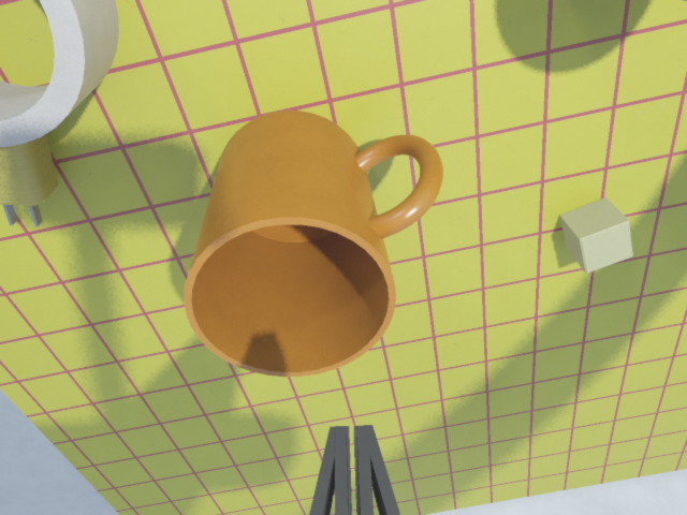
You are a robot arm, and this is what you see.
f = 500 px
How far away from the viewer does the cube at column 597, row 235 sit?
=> Around 29.5 cm.
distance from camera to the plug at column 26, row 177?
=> About 24.8 cm from the camera.
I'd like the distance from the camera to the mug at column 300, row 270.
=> About 28.8 cm from the camera.
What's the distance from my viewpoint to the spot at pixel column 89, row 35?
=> The depth is 20.1 cm.
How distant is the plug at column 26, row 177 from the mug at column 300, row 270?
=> roughly 14.5 cm
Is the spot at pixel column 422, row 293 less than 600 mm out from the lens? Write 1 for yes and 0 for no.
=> 1
